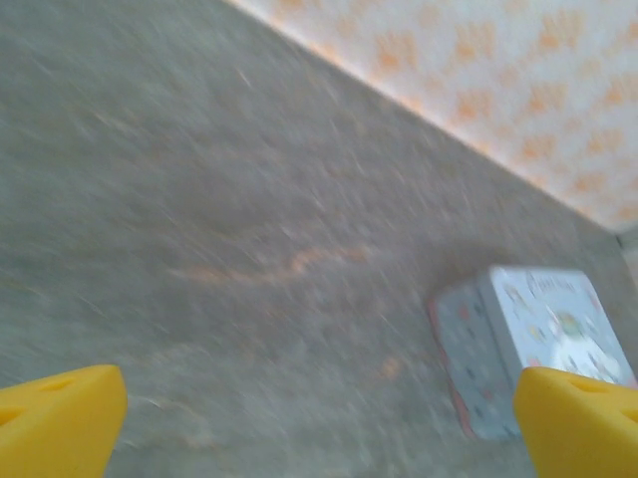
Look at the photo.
Question: Give me the depth of the point at (286,175). Report lengths in centimetres. Roughly is fine.
Answer: 35 cm

Question: Give me the range from the camera to the point at (248,126). Report lengths in centimetres. Roughly is fine.
Answer: 35 cm

Question: the point at (146,249) or the point at (262,73) nearer to camera
Answer: the point at (146,249)

Question: The point at (262,368) or the point at (608,451): which one is nearer the camera?
Answer: the point at (608,451)

Question: Please report the distance between the lens and the point at (603,105). Report lengths in centimetres. Roughly is fine.
Answer: 53 cm

